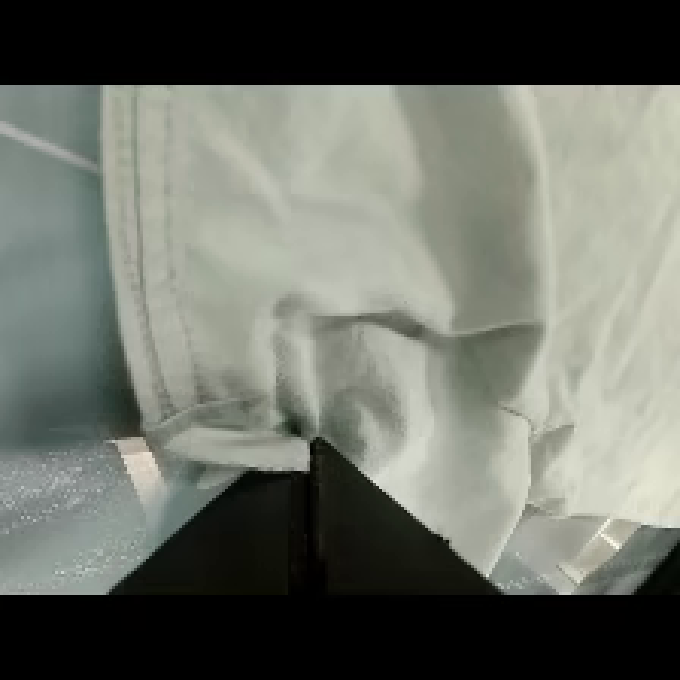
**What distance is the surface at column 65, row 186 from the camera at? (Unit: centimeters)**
It's 10.2 cm away.

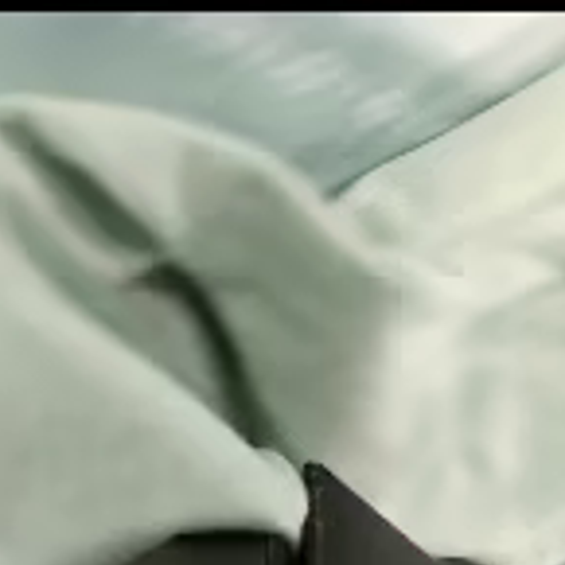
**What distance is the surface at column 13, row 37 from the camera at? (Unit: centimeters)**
It's 19.1 cm away.

